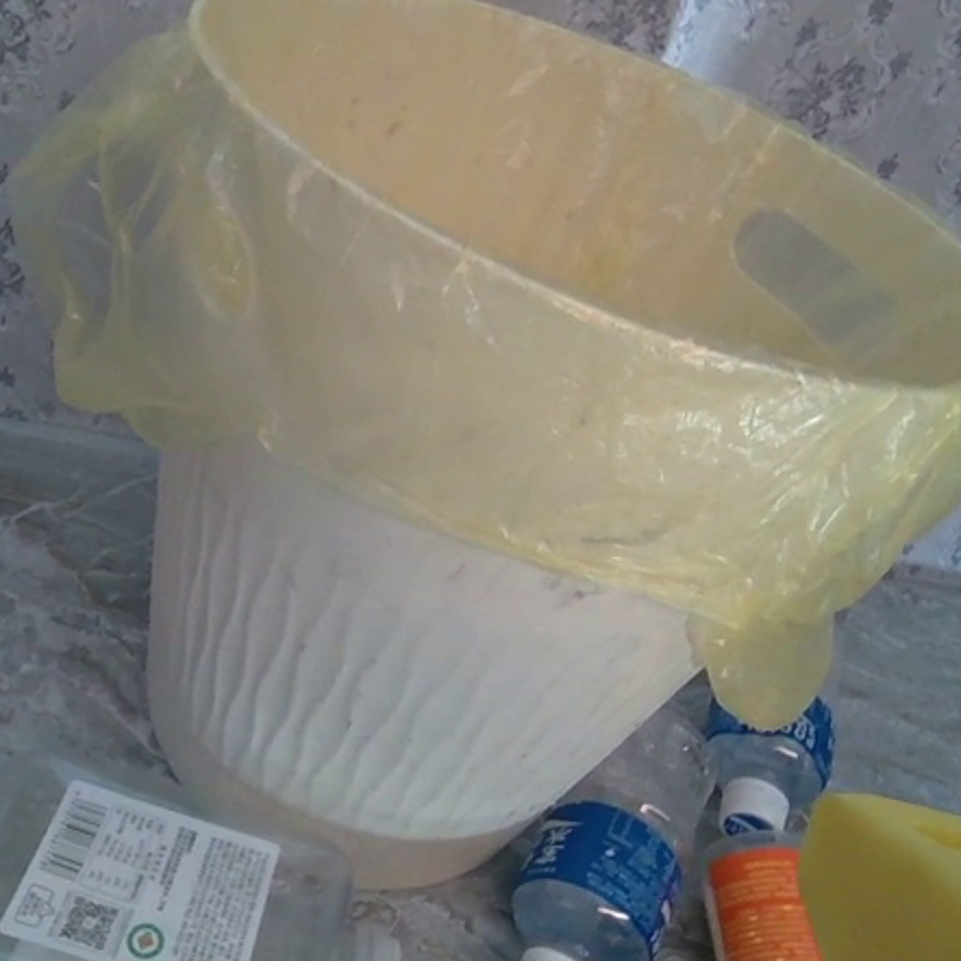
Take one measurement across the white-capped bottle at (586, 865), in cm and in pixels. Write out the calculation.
Actual size ≈ 6.1 cm
Endpoints: (536, 846), (674, 899)
Apparent size = √((674 − 536)² + (899 − 846)²) = 148 px
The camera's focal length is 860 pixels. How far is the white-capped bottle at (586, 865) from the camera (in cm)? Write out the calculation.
Depth = focal length × actual size / apparent size = 860 × 6.1 / 148 = 35.4 cm
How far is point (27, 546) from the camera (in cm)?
46.3
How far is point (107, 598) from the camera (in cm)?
45.4
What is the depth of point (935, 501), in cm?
22.5
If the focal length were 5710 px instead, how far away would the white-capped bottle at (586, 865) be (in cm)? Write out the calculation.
Depth = focal length × actual size / apparent size = 5710 × 6.1 / 148 = 235.3 cm
